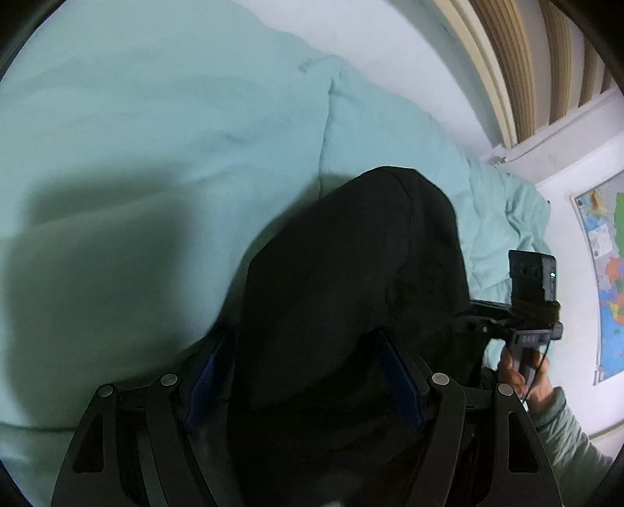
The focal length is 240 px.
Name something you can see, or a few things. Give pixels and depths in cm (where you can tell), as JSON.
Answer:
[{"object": "black garment", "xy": [351, 273], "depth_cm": 11.0}, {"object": "map", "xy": [608, 265]}, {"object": "wooden slatted headboard", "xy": [507, 58]}, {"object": "pale green bed sheet", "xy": [136, 136], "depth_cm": 7.0}]

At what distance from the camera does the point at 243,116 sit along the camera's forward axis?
0.109 metres

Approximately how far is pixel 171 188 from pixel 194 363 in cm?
6.8

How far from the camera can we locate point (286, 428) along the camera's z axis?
0.277 feet

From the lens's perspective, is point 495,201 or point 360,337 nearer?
point 360,337

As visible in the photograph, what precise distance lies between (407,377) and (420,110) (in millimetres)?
399

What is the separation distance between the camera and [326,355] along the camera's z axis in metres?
0.101

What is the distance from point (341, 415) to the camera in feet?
0.317

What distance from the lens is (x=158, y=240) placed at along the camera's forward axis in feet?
0.253

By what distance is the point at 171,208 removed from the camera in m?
0.079

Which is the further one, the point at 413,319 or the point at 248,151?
the point at 413,319

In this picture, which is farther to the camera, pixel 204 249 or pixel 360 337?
pixel 360 337

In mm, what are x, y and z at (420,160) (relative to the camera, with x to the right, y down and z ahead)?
(138, -128, 253)

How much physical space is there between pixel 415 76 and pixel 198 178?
47.0 centimetres

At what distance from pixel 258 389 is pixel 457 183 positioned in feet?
1.363

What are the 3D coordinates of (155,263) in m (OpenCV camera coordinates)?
(-0.057, 0.000, 0.077)

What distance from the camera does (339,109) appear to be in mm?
169

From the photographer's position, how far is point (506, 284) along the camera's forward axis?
0.484 meters
